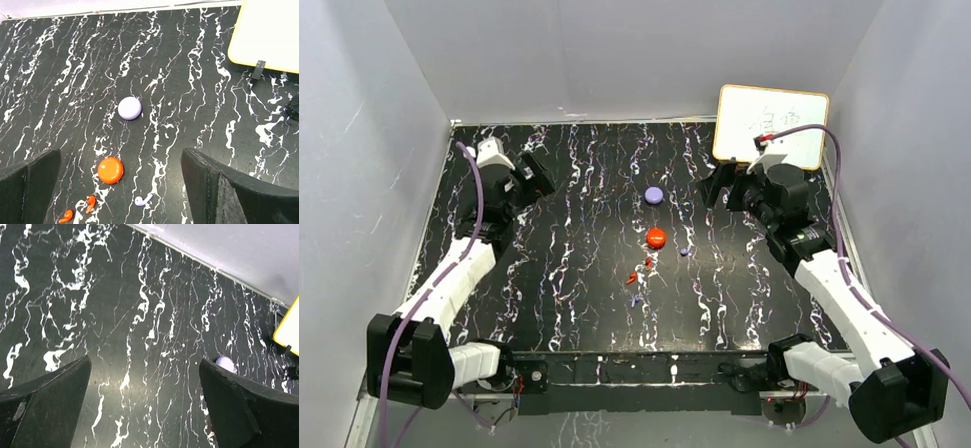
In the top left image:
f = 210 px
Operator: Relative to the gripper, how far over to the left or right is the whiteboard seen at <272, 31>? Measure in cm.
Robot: Maybe 24.5 cm right.
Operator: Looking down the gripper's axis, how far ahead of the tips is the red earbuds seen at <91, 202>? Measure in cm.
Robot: About 5.5 cm, forward only.
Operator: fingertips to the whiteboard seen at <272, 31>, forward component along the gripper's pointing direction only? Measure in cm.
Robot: Still 24.9 cm.
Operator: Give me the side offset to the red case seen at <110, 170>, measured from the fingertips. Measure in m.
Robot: Roughly 0.029 m left for the red case seen at <110, 170>.
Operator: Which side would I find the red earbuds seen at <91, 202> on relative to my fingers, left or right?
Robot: left
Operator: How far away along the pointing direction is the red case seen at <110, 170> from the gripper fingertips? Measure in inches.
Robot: 3.9 in.
